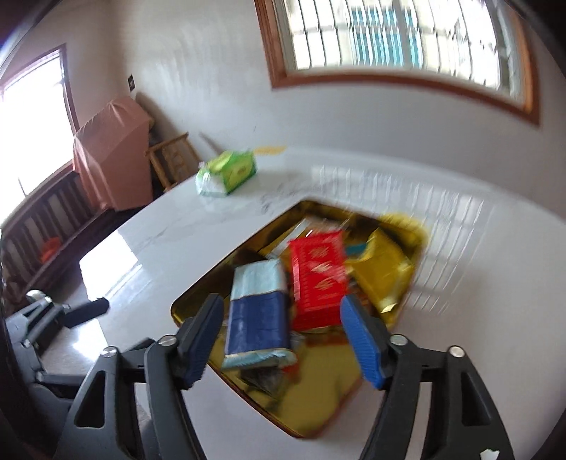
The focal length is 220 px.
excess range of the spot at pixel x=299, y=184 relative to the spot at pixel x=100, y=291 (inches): 6.8
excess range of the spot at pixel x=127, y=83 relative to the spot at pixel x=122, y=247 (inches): 45.4
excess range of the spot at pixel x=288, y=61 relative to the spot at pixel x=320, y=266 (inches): 31.0
